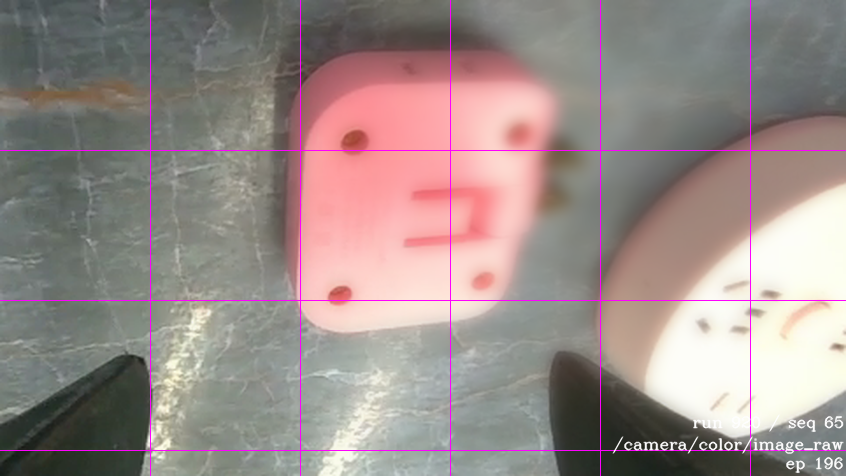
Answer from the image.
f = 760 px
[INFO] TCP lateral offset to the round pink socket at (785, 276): 11cm to the right
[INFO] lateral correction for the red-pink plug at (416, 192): right
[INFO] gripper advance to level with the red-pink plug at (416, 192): 4cm
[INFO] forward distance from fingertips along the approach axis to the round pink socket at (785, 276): 4cm
